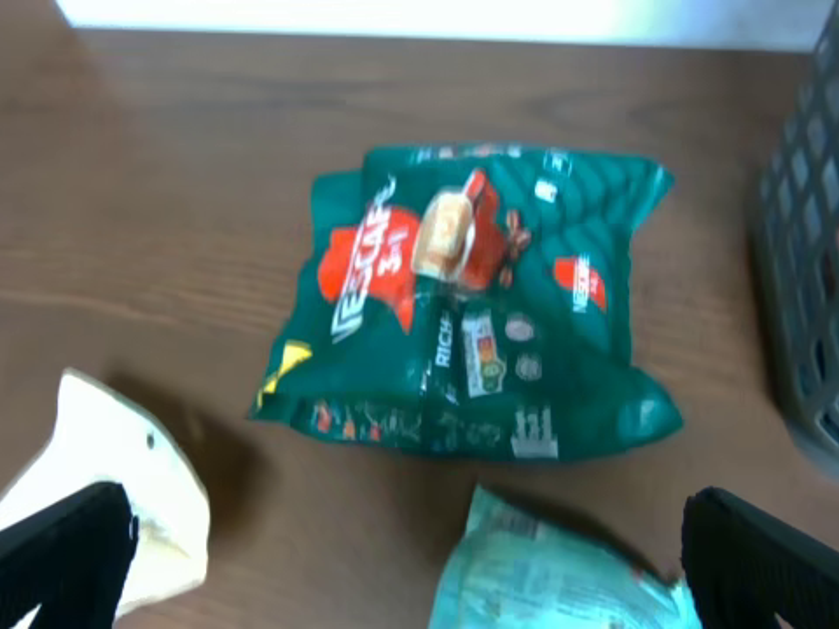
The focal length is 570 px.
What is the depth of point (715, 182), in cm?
42.9
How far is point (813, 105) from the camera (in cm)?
30.6
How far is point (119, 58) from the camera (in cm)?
58.7
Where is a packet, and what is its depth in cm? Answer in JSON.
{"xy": [450, 355], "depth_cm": 28.1}
